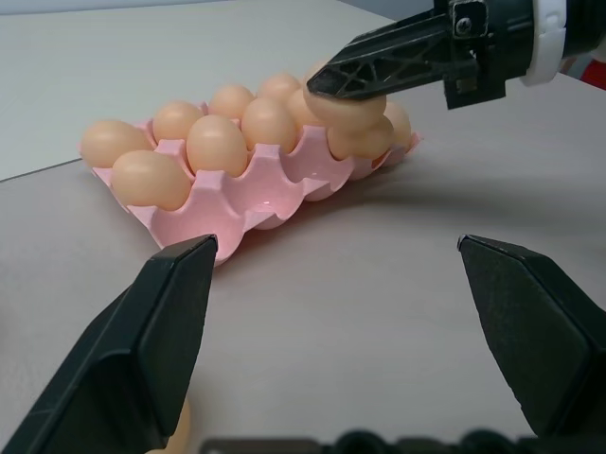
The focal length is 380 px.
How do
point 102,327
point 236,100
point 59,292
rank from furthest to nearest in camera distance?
point 236,100
point 59,292
point 102,327

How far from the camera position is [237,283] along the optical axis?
20.2 cm

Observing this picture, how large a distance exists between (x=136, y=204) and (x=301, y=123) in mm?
131

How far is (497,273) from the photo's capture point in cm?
8.6

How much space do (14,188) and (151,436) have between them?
0.254m

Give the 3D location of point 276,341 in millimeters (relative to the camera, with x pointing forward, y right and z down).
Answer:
(177, -13, 54)

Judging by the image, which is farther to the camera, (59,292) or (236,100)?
(236,100)

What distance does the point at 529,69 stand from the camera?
18.1 cm

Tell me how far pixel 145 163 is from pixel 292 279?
4.18 inches

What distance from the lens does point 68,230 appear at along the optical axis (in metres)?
0.222

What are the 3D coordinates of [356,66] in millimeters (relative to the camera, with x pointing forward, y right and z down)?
(197, 29, -87)

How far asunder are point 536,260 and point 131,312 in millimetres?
80

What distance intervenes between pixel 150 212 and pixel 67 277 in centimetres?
5.5

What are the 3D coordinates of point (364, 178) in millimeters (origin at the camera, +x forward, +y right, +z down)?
(289, 47, -39)

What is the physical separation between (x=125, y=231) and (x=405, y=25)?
0.197 m

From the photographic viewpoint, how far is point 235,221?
217 millimetres

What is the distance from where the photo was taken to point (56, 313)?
179 mm

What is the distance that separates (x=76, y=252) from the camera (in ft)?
0.687

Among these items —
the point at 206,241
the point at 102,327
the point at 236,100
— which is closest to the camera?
the point at 102,327

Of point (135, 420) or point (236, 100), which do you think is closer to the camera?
point (135, 420)

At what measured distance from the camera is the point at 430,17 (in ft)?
0.612

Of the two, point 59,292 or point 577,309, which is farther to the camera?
point 59,292

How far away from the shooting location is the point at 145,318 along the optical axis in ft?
0.207
